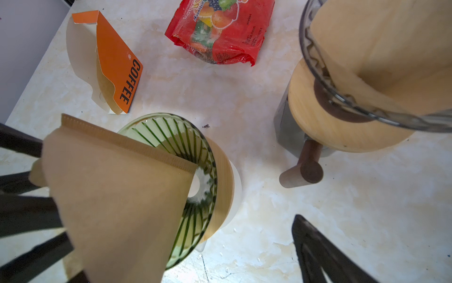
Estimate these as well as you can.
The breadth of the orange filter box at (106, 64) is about 9.4 centimeters.
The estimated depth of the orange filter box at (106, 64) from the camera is 25.9 centimeters.
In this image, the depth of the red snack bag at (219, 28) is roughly 27.3 centimeters.
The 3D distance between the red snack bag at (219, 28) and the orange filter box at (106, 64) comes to 19.6 centimeters.
